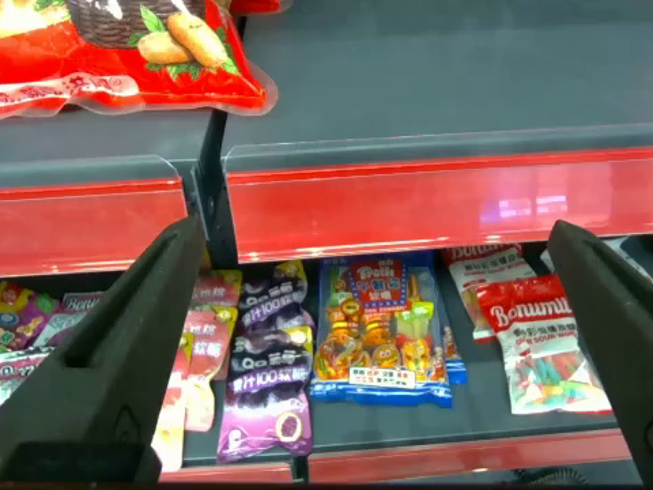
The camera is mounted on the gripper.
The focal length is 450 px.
[INFO] est. distance the snack bag at (x=89, y=56) to the shelf at (x=483, y=191) (millimeters): 195
[INFO] distance from camera to the snack bag at (x=89, y=56) (millimeters): 219
[INFO] range to the surface at (x=555, y=349) (millimeters): 504
